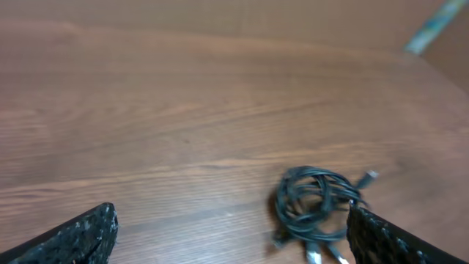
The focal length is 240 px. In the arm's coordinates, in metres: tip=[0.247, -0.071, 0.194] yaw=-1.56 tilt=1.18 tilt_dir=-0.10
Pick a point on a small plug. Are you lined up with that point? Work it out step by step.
Small plug: at (370, 176)
Spot straight below the gripper: below the picture
Gap right in the picture ≈ 0.239 m
Gap up in the picture ≈ 0.135 m
Picture right, in the arm's axes = (cos(yaw), sin(yaw)) = (cos(-1.56), sin(-1.56)) = (0.011, -1.000)
Picture up, in the arm's axes = (-sin(yaw), cos(yaw)) = (1.000, 0.011)
Move = gap right × picture right + gap up × picture up = 0.239 × (0.011, -1.000) + 0.135 × (1.000, 0.011) = (0.138, -0.238) m
Goal = tip + move = (0.247, -0.071) + (0.138, -0.238) = (0.385, -0.309) m
Distance to move = √(0.138² + (-0.238)²) = 0.275 m
Lined up (within 0.02 m)? 0.275 ≥ 0.02, so no
